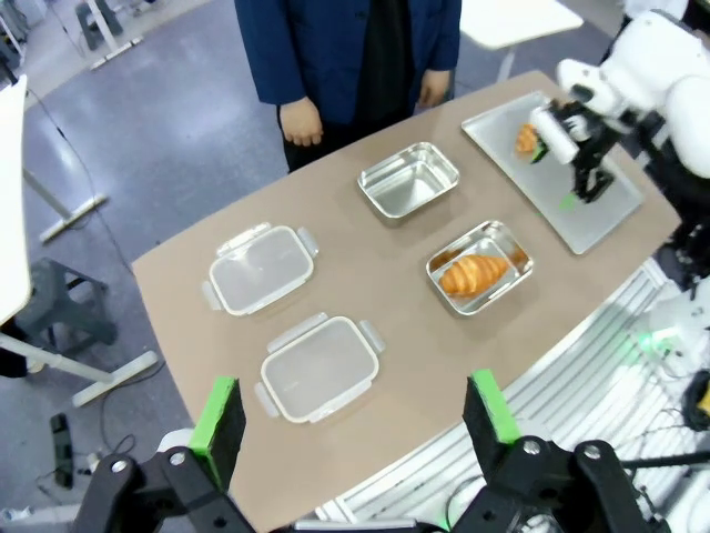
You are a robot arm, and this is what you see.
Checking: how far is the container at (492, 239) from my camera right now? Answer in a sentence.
The depth of the container at (492, 239) is 29.9 in.
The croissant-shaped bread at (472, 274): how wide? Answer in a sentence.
A grasp on the croissant-shaped bread at (472, 274) requires a jaw opening of about 2.9 in.
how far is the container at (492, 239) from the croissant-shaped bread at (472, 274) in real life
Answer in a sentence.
The croissant-shaped bread at (472, 274) and the container at (492, 239) are 4.3 in apart.
